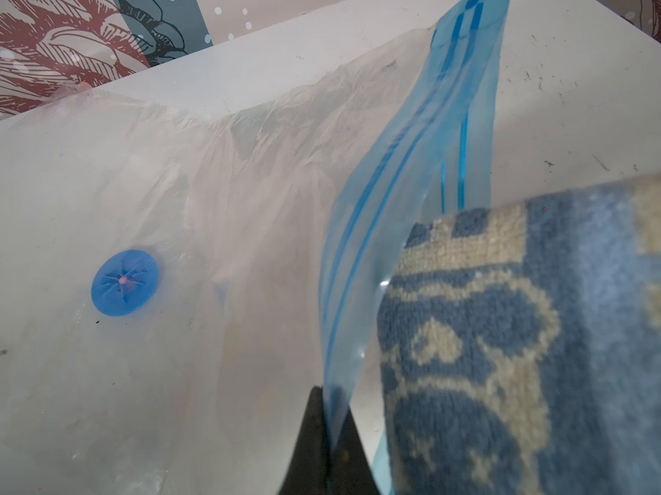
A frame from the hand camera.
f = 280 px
distance camera the vacuum bag seen at column 188, row 206 That's 26.8 cm.
Depth reading at the spot at pixel column 8, row 382? The camera is 21.0 cm from the spot at pixel column 8, row 382.
Let me know the depth of the spot at pixel column 124, row 134. Roughly 30.0 cm.
Depth check: is the spot at pixel column 490, row 285 in front of the spot at pixel column 5, row 165 from the camera's point of view? yes
